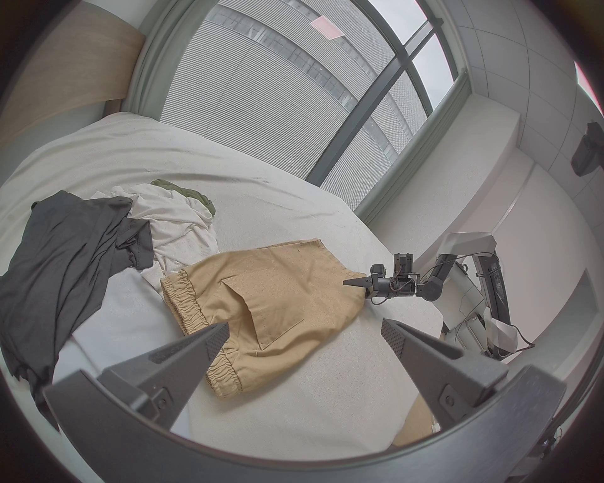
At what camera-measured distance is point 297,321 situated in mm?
262

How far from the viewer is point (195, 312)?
0.159 metres

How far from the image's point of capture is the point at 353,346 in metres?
0.312

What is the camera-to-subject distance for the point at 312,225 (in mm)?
660

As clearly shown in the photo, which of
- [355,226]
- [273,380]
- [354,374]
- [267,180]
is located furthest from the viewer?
[355,226]

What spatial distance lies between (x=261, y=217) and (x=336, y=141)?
123.0cm

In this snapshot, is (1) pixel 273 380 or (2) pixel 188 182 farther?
(2) pixel 188 182

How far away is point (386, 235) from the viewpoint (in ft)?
6.280

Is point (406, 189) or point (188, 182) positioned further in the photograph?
point (406, 189)

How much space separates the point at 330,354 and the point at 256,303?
0.182m

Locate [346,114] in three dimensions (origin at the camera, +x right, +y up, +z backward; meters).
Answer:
(0.397, 1.114, -1.181)

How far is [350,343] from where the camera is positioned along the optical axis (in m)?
0.315

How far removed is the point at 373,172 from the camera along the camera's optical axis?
63.61 inches

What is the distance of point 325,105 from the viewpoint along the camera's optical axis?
1066 mm

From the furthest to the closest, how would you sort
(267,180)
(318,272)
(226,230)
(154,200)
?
1. (267,180)
2. (318,272)
3. (226,230)
4. (154,200)

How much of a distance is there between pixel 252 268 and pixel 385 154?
1.843m

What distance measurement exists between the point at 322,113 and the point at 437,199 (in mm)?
1566

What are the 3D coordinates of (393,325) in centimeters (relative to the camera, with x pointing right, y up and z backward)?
(5.2, -4.8, -7.9)

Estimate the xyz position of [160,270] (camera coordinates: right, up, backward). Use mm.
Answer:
(-191, -39, -177)

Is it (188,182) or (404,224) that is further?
(404,224)

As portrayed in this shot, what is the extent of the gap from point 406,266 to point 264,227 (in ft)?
1.362

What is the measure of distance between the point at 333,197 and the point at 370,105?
0.897 metres

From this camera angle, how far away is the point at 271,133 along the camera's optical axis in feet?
3.555
